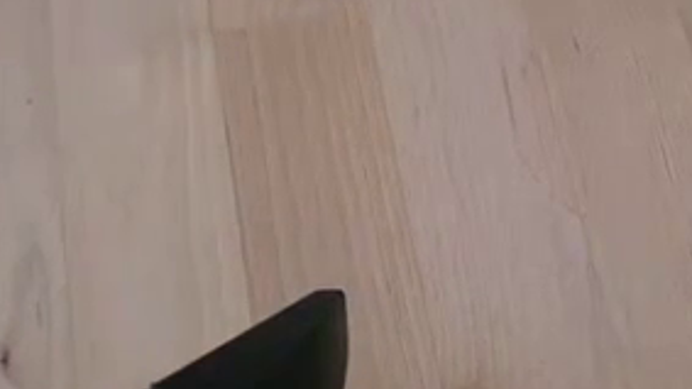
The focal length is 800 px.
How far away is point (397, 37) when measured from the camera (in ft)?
0.795

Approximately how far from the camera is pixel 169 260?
9.08 inches

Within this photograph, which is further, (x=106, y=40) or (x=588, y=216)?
(x=106, y=40)

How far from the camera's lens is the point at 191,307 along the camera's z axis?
22.6 cm

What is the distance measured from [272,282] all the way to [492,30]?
0.099 metres

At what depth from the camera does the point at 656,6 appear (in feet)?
0.770

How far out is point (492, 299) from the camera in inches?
8.47

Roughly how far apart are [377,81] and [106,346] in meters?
0.104

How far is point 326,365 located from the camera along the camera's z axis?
99mm

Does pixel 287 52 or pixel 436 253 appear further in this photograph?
pixel 287 52

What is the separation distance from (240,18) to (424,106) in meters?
0.063

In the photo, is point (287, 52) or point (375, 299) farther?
point (287, 52)

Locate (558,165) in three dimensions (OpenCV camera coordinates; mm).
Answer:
(62, -9, 224)

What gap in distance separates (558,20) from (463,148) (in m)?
0.051

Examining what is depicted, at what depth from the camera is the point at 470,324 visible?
21.4 centimetres

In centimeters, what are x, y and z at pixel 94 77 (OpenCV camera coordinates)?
(-7.2, -3.5, 25.0)

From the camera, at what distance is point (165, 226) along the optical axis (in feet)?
0.766

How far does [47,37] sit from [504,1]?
0.453 feet

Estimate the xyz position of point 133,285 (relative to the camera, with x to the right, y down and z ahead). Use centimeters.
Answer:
(-5.6, 2.5, 23.0)

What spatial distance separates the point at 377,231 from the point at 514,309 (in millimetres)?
44

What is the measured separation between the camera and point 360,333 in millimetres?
217
